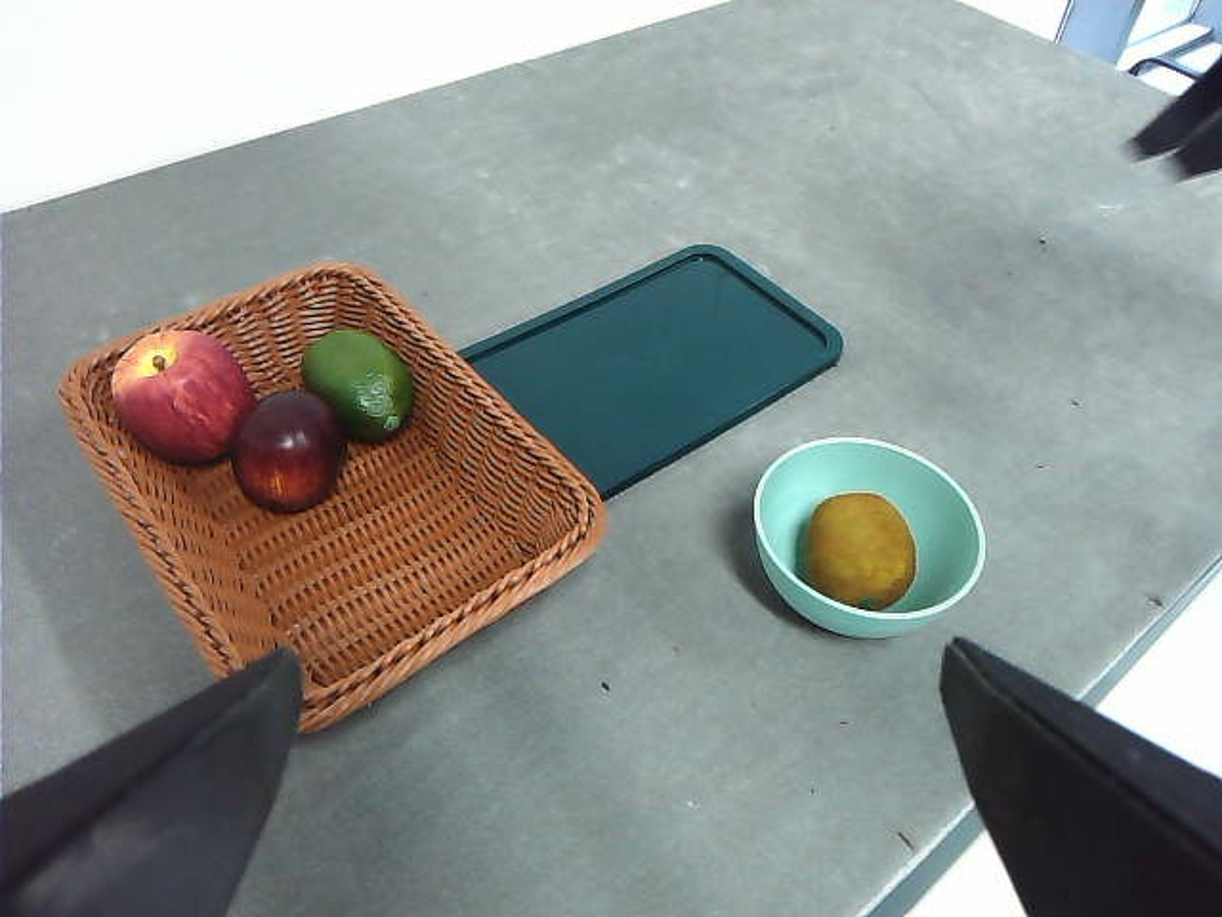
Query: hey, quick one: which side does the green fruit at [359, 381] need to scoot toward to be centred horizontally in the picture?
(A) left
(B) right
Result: (B) right
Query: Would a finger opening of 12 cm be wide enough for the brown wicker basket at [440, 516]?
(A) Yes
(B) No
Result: (B) No
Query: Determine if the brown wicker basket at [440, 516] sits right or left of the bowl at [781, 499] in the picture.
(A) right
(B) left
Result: (B) left
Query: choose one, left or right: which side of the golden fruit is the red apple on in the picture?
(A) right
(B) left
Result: (B) left
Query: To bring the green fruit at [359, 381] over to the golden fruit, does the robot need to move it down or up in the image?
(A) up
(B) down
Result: (B) down
